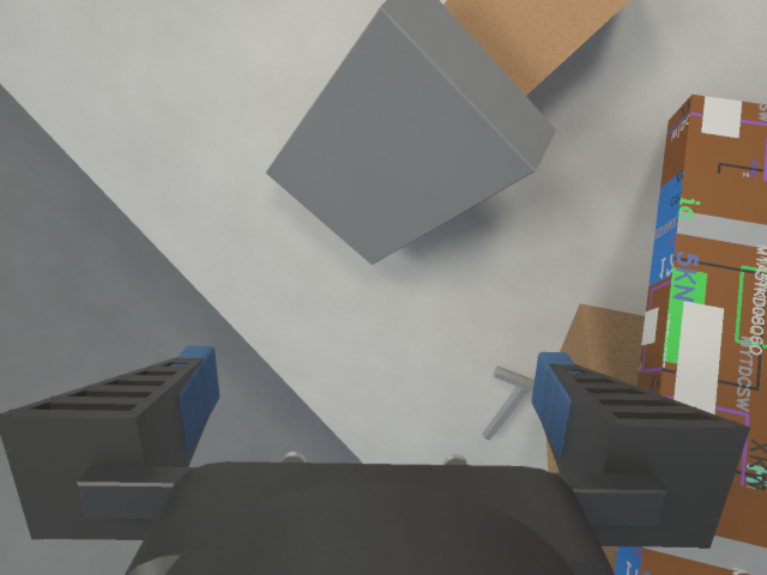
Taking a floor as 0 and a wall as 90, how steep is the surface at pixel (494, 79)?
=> around 65°
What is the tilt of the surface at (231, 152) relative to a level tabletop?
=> around 0°
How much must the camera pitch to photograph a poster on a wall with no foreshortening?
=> around 52°
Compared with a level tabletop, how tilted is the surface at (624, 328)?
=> around 90°
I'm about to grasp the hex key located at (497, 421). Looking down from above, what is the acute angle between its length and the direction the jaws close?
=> around 74°
